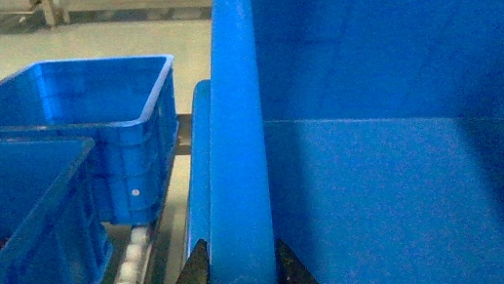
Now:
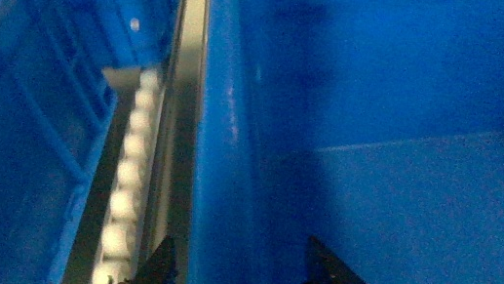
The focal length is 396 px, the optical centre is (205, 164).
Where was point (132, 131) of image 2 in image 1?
[120, 281]
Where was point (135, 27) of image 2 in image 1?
[136, 195]
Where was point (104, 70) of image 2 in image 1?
[104, 223]
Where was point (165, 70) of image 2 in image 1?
[152, 229]
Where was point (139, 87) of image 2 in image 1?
[130, 242]
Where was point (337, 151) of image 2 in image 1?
out of view
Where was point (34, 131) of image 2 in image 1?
[56, 275]
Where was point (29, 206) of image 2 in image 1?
out of view
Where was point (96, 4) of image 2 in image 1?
[110, 175]
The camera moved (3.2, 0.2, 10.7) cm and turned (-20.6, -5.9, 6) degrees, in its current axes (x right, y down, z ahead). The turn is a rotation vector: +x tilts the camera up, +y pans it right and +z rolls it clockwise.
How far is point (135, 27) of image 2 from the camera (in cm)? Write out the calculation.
Same point in image 1: (136, 195)
Lens distortion: small
With the camera's turn undone = (136, 195) rotated by (20.6, 5.9, -6) degrees = (172, 55)
Shift in x = 172 - 135 = 37 px
Pixels from centre = 172 - 205 = -33 px
Depth = (focal length × move right - pixels from centre × move ahead) / shift = (396 × 3.2 - (-33) × 10.7) / 37 = (1267.2 - (-353.1)) / 37 = 1620.3 / 37 = 43.8 cm
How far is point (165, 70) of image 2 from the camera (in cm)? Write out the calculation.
Same point in image 1: (152, 229)
Lens distortion: small
With the camera's turn undone = (152, 229) rotated by (20.6, 5.9, -6) degrees = (193, 88)
Shift in x = 193 - 165 = 28 px
Pixels from centre = 193 - 205 = -12 px
Depth = (focal length × move right - pixels from centre × move ahead) / shift = (396 × 3.2 - (-12) × 10.7) / 28 = (1267.2 - (-128.4)) / 28 = 1395.6 / 28 = 49.8 cm
